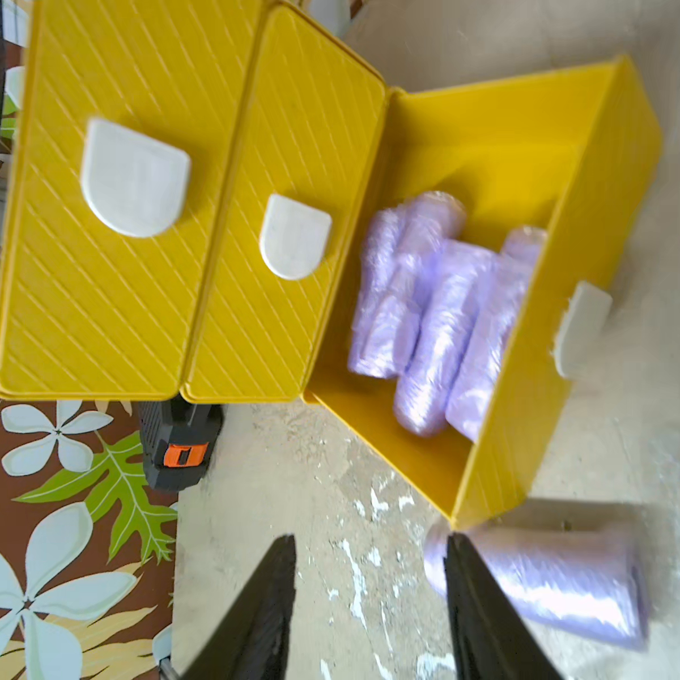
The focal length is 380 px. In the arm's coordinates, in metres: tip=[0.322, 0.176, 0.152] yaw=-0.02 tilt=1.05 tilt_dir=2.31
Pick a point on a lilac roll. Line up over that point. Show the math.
Lilac roll: pixel (424, 386)
Going straight down, the gripper lands at: (596, 497)
Error right in the picture ≈ -0.072 m
Error up in the picture ≈ 0.053 m
Picture right, in the arm's axes = (cos(yaw), sin(yaw)) = (cos(-0.02), sin(-0.02)) = (1.000, -0.020)
Picture up, in the arm's axes = (-sin(yaw), cos(yaw)) = (0.020, 1.000)
Move = error right × picture right + error up × picture up = -0.072 × (1.000, -0.020) + 0.053 × (0.020, 1.000) = (-0.071, 0.054) m
Target = tip + move = (0.322, 0.176) + (-0.071, 0.054) = (0.251, 0.230) m
Distance to move = √((-0.071)² + 0.054²) = 0.089 m
Lined up before moving (within 0.02 m)? 0.089 ≥ 0.02, so no
